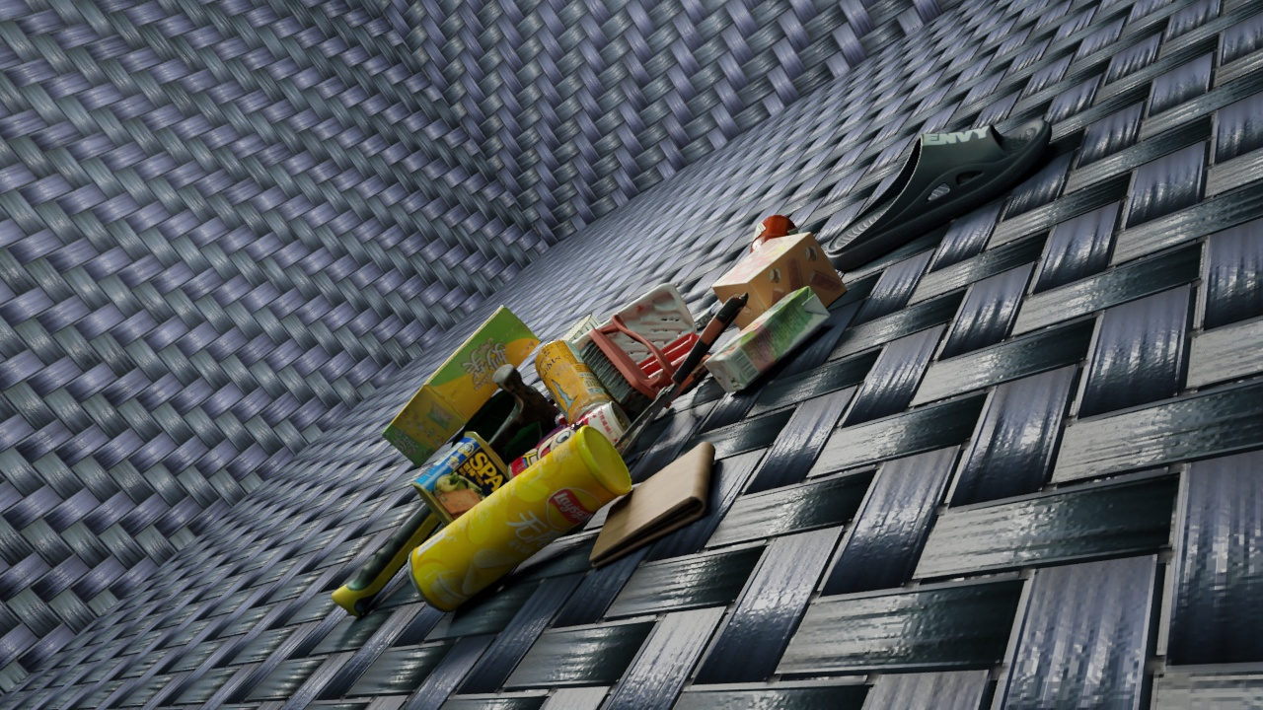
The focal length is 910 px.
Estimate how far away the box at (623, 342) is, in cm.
111.1
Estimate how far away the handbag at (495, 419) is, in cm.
114.6
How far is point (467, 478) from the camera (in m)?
0.950
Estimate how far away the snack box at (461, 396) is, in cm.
116.0
